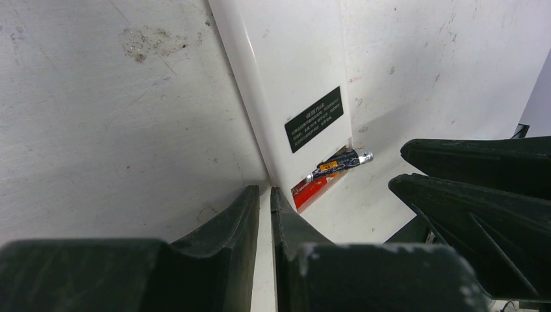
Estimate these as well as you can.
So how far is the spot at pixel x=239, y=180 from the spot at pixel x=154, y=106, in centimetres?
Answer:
5.6cm
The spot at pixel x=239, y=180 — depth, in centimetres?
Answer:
14.3cm
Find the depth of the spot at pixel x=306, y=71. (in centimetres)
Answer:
11.9cm
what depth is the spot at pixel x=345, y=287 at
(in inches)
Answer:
1.2in
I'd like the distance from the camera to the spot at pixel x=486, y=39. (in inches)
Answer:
11.0in
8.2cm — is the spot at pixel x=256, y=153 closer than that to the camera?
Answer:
no
